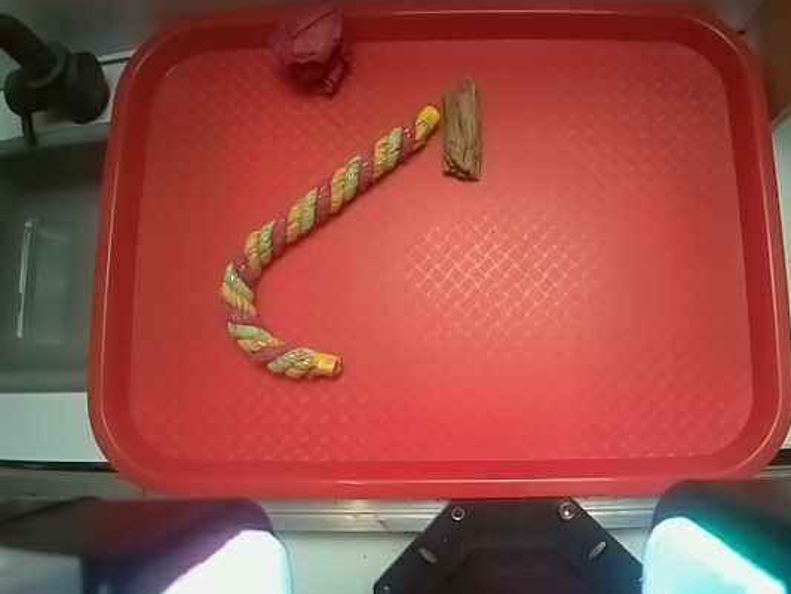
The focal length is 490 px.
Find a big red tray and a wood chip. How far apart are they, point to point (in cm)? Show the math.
Big red tray: at (624, 357), depth ~ 28.6 cm
Wood chip: at (463, 129), depth ~ 28.7 cm
Difference across the image ~ 16.4 cm
Depth difference = 28.7 - 28.6 = 0.1 cm
Total distance = sqrt(difference across the image**2 + depth difference**2) = sqrt(16.4**2 + 0.1**2) = 16.4 cm
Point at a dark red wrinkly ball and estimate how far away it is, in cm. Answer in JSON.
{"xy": [309, 46], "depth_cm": 27.7}
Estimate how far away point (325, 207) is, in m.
0.292
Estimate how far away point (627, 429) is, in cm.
28.3
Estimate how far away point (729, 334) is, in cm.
28.6
